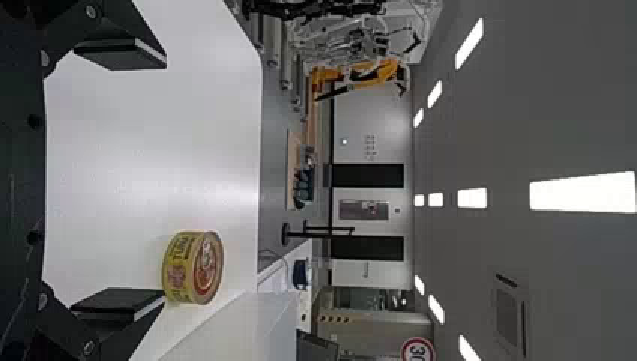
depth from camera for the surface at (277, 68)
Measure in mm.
roughly 3541mm
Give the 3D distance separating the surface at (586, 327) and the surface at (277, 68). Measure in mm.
roughly 3575mm
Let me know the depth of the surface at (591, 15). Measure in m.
roughly 2.448m
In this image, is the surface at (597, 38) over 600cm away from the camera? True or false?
false
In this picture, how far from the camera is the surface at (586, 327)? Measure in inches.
roughly 95.8in
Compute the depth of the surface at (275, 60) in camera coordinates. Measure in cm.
roughly 342.5cm
